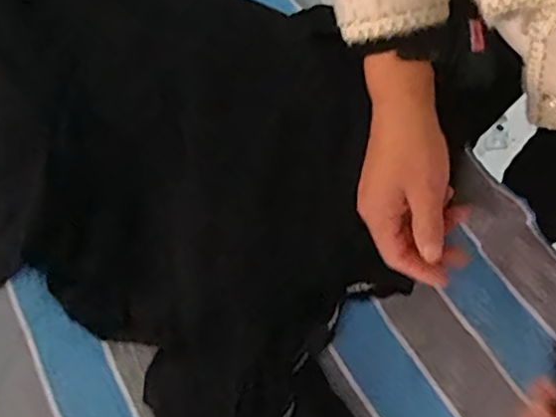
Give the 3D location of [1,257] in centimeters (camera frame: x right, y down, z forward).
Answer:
(-24.2, 4.1, 55.2)

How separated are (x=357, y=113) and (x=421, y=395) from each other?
249mm

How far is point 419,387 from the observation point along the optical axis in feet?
1.699

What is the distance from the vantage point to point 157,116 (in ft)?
1.958

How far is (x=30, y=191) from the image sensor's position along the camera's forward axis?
1.853ft

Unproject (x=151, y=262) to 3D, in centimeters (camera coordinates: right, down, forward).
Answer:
(-11.1, 4.6, 55.0)

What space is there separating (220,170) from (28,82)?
0.226 m

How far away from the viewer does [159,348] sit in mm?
526

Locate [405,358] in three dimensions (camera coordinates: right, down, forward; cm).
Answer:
(10.7, 12.4, 52.5)

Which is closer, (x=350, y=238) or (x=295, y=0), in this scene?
(x=350, y=238)

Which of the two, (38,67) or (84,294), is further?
(38,67)

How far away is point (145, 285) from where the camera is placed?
545 millimetres

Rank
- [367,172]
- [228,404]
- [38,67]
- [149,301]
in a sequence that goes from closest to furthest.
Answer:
[367,172] < [228,404] < [149,301] < [38,67]

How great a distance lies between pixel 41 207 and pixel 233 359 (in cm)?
21.9

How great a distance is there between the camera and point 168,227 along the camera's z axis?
561 mm

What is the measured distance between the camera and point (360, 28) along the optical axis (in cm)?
40.8

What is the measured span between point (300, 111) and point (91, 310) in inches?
10.13

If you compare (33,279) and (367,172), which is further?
(33,279)

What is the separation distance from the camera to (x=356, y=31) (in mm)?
411

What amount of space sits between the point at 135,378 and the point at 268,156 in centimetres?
22.1

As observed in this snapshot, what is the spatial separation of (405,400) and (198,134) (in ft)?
0.981

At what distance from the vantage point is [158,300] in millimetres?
540

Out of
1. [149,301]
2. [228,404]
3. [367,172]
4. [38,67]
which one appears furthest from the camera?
[38,67]
